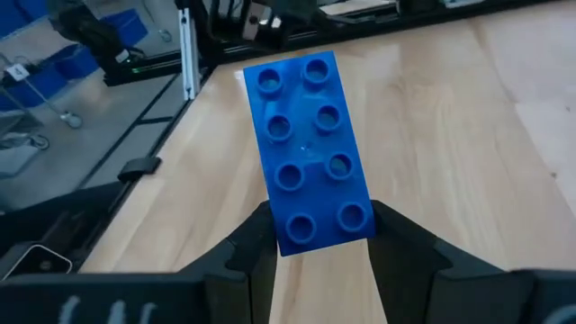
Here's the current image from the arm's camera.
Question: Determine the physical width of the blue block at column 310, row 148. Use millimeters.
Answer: Looks like 32 millimeters.

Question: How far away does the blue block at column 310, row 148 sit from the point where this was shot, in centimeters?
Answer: About 9.7 centimeters from the camera.

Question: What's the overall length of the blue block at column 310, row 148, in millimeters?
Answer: Roughly 65 millimeters.

